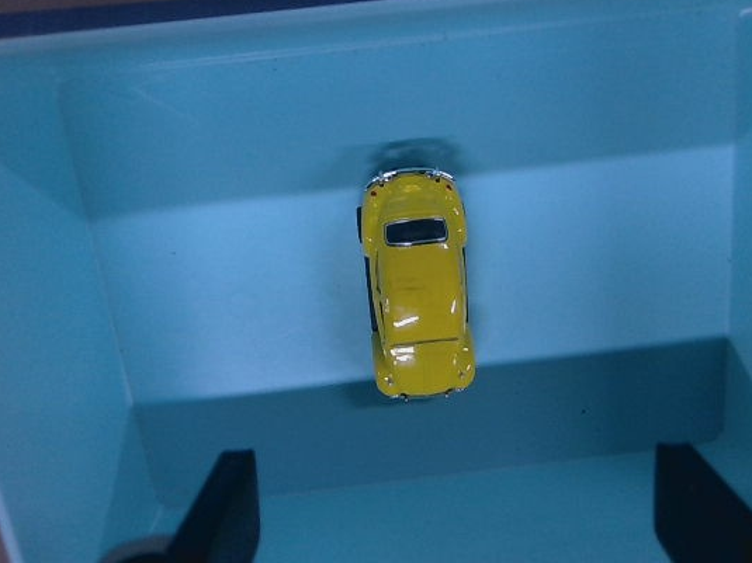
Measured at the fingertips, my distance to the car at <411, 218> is one hundred twenty-five millimetres.
